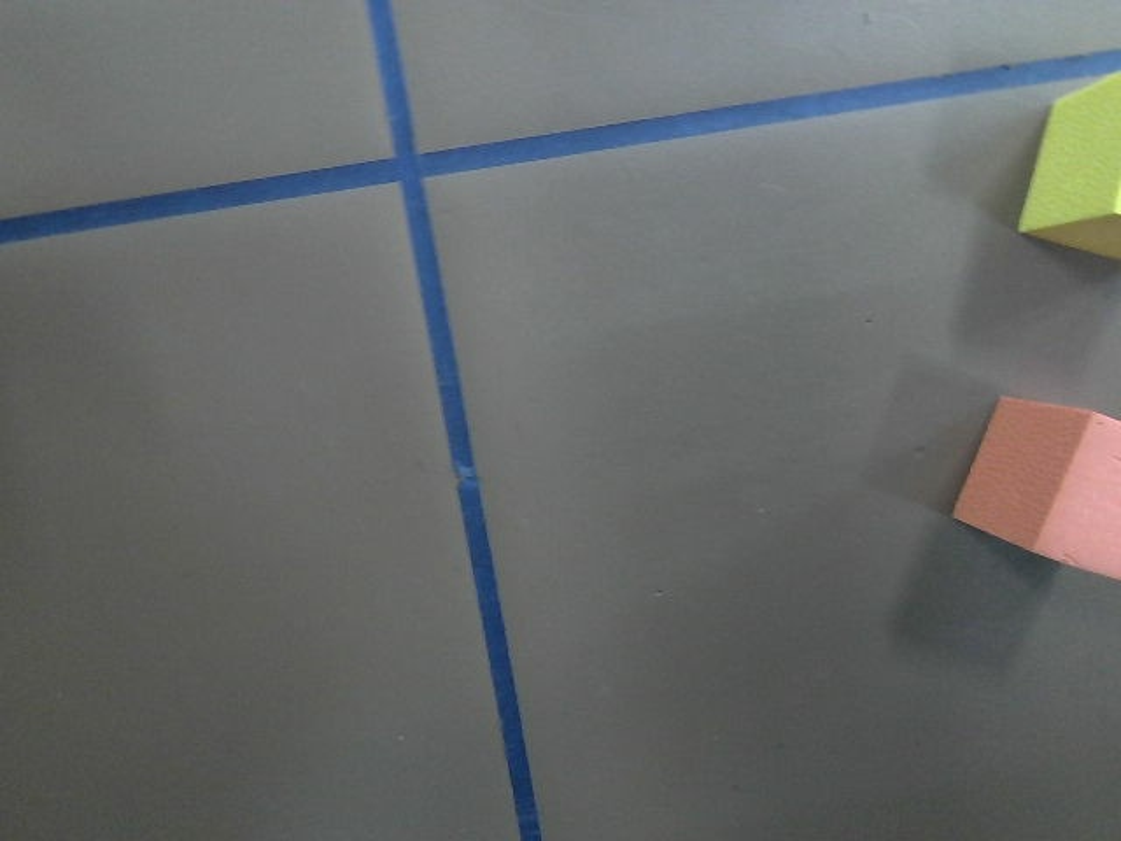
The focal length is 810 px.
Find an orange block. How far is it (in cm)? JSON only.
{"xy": [1041, 489], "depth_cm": 32.9}
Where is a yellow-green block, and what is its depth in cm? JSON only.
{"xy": [1072, 209], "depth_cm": 33.1}
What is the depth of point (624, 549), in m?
0.375
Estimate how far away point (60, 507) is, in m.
0.360
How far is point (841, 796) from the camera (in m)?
0.395
